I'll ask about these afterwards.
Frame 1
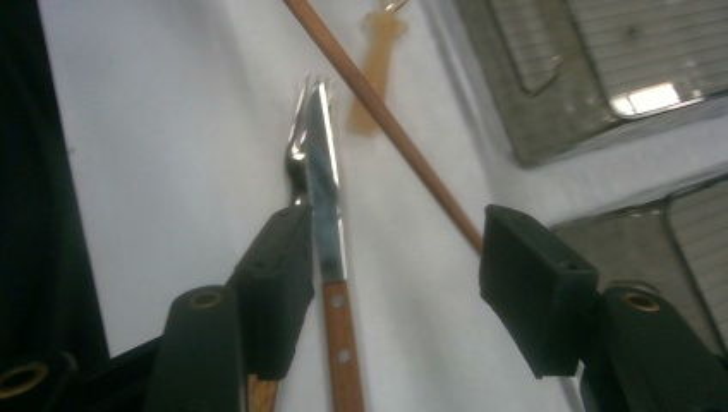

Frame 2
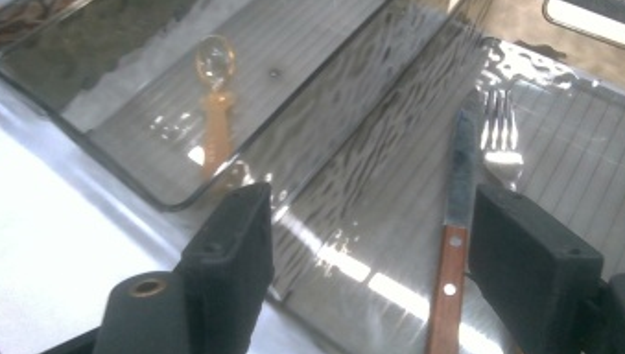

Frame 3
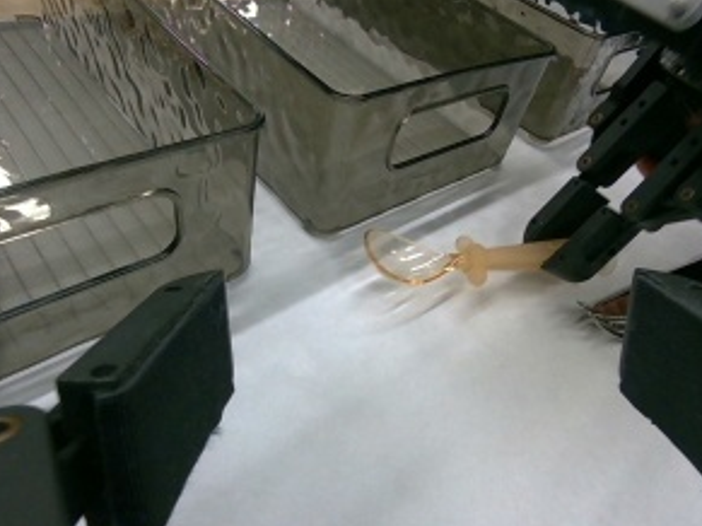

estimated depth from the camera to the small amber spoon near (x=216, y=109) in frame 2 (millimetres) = 281
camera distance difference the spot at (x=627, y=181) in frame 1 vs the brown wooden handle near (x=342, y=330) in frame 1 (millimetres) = 61
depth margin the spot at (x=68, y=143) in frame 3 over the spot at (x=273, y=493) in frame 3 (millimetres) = 98
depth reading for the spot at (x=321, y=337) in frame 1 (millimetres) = 193
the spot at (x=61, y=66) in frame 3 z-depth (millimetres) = 316
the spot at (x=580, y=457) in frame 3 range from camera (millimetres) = 196
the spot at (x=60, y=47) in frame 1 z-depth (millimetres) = 201
